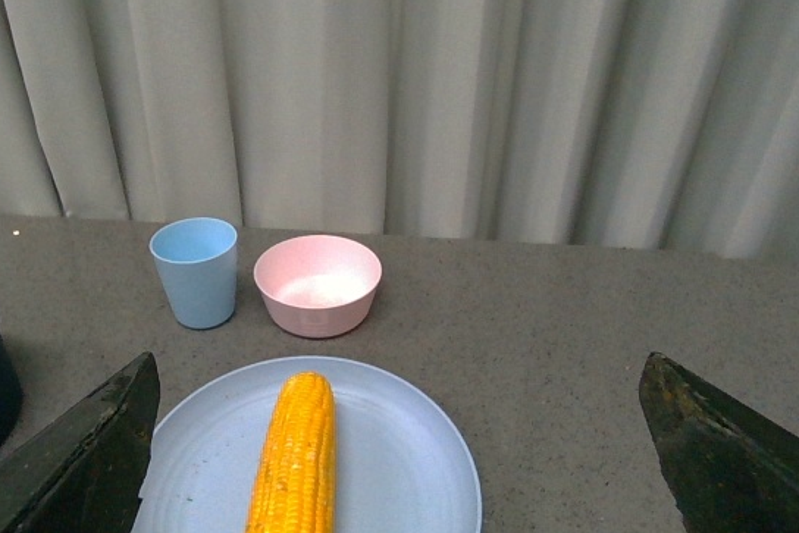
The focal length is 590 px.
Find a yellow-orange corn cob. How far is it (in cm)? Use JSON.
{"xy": [288, 529], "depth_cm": 31.9}
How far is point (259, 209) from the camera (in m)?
0.727
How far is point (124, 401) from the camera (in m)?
0.084
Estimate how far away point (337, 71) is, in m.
0.607
